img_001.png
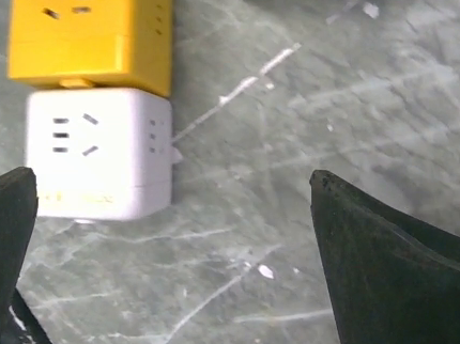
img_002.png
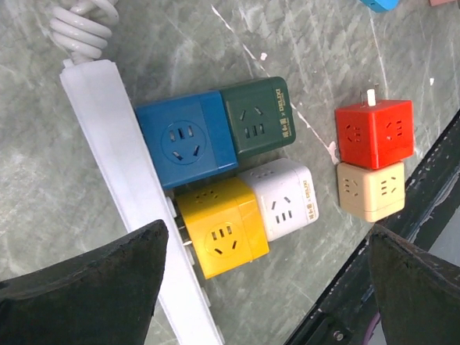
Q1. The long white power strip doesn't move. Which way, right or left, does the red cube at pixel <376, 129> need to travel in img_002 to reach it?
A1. left

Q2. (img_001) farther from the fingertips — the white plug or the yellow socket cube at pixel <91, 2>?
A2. the yellow socket cube

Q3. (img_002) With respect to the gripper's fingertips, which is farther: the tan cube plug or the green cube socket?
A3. the tan cube plug

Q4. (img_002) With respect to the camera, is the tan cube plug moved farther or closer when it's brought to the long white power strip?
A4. closer

